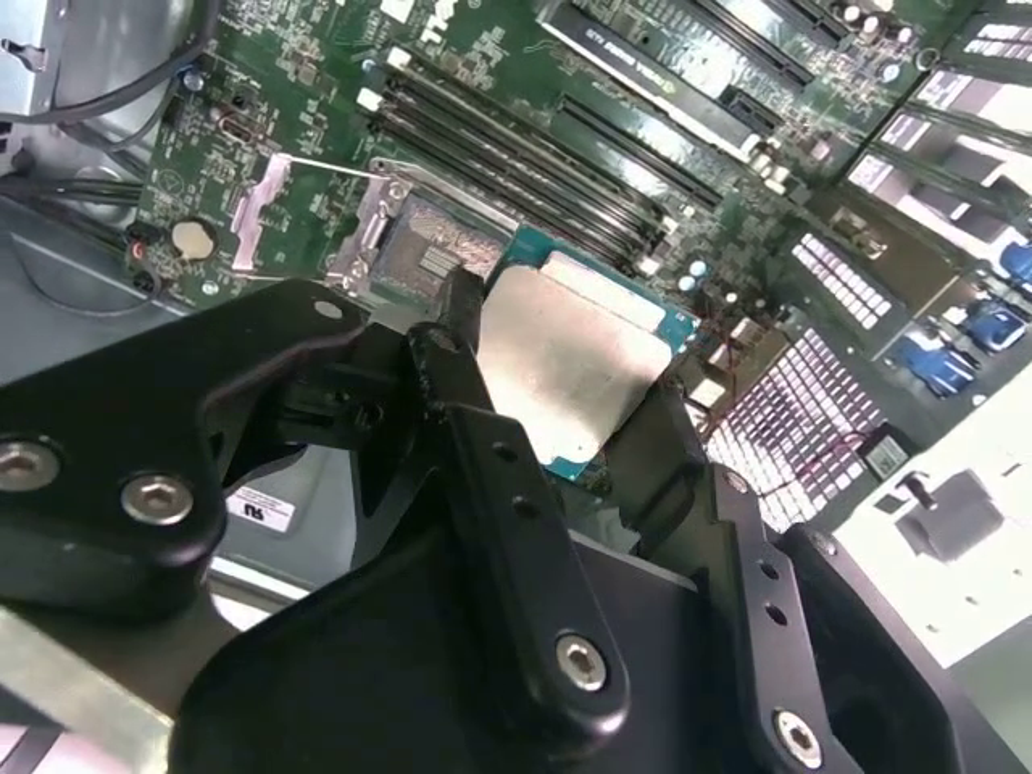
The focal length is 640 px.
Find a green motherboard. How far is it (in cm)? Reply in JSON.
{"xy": [292, 65], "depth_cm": 28.0}
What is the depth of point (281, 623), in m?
0.062
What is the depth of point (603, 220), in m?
0.313
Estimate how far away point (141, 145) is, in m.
0.313
